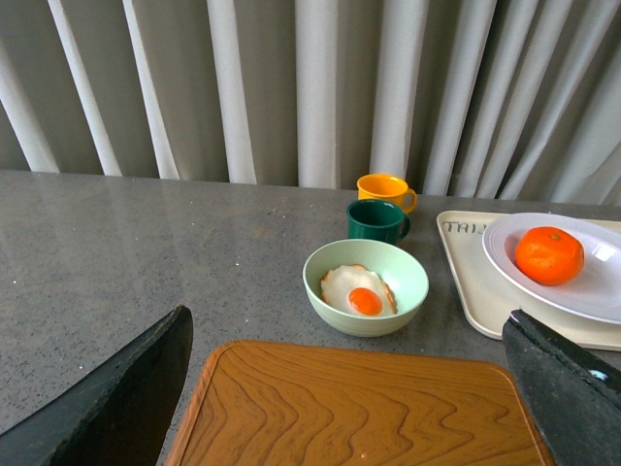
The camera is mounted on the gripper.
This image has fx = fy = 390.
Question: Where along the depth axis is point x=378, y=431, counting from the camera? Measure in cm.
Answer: Around 30.8 centimeters

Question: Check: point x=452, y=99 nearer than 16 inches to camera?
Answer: Nope

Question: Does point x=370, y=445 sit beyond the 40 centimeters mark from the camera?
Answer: Nope

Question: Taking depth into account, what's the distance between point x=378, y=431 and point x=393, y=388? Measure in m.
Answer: Around 0.044 meters

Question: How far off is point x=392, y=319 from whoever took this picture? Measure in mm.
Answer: Around 356 millimeters

